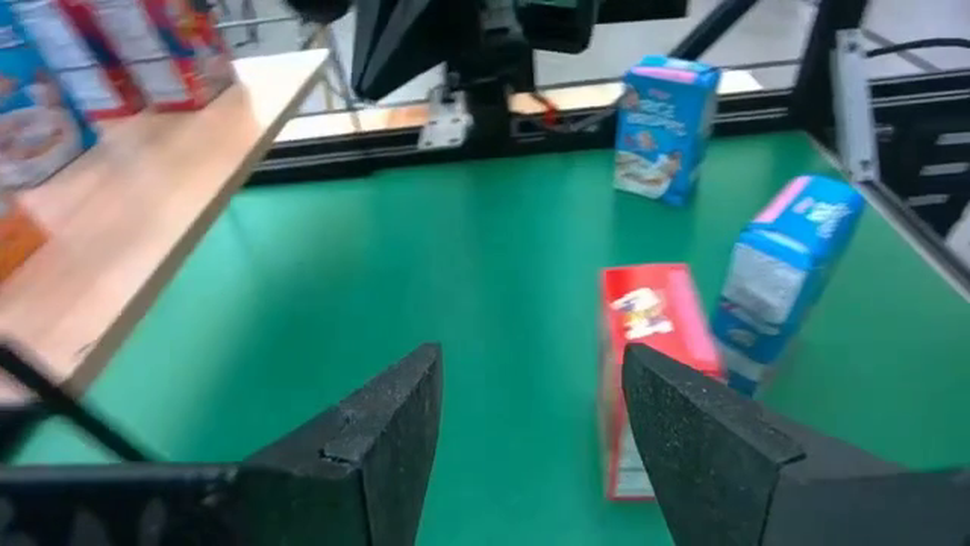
Tell me the sideways distance I'd have to cover to line up with the blue box at <790, 247>. In centimeters, please. Just the number. Positive means left.

-13.9

Which direction, left or right, aligns the end effector with the orange box at <21, 235>?

left

Is the orange box at <21, 235> still farther away than 30 cm along the line the tool tip is pointing? Return a boolean.

False

Is the blue box at <790, 247> still farther away than 28 cm along the line the tool tip is pointing? Return a boolean.

False

